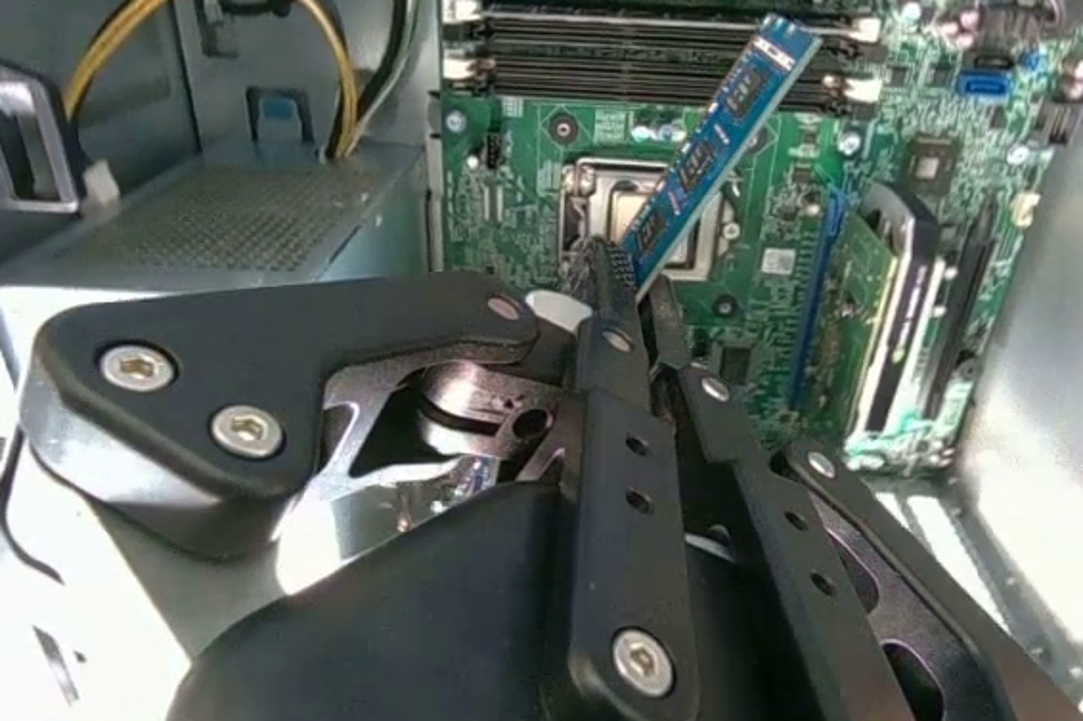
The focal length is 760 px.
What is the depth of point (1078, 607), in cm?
27.5
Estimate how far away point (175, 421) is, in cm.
7.2
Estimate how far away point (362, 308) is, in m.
0.102
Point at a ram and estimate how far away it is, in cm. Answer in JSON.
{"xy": [716, 150], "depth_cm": 15.4}
